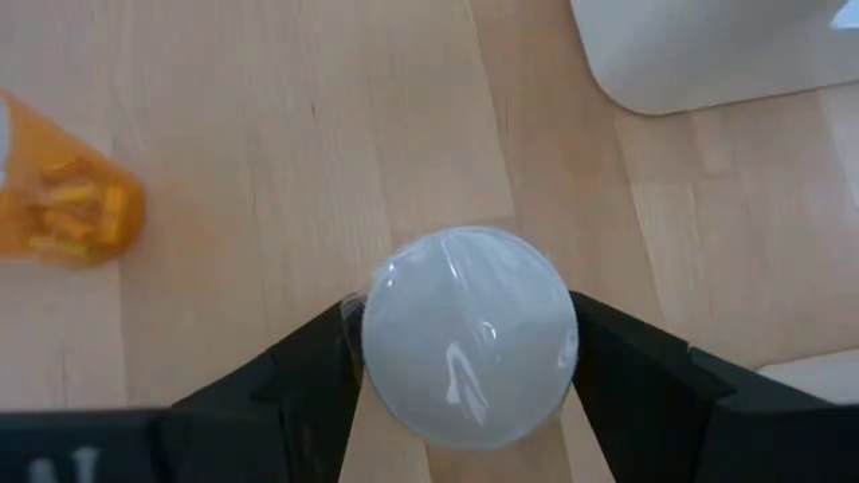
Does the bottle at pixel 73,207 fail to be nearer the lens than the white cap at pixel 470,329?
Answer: yes
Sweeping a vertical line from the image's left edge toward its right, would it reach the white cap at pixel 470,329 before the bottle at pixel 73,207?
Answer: no
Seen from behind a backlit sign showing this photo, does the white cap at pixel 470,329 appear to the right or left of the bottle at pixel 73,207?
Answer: left
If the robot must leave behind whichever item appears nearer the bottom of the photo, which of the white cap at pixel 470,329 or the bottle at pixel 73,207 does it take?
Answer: the bottle
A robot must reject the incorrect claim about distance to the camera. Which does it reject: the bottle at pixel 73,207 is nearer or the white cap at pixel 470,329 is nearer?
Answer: the bottle is nearer
